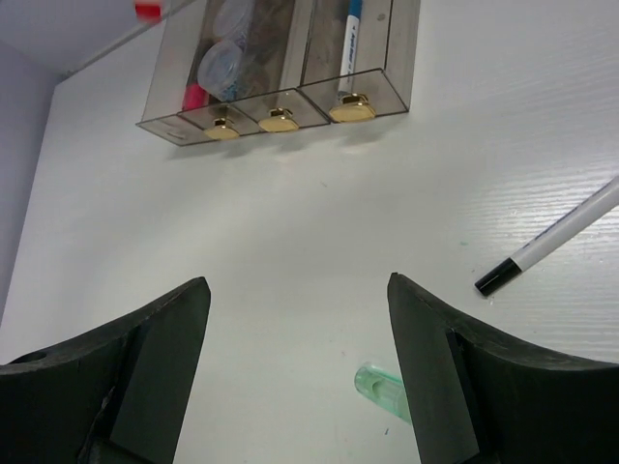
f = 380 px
gap between jaw tips and the jar? In m, please.
0.34m
How far left or right of the fingertips is the black-capped white pen? In m, please.
right: 0.17m
Is my end effector aligned on the bins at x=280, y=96 inside 0.03m? True or false?
false
How far should I advance the hand so its fingertips are level with the bins? In m, please.
0.24m
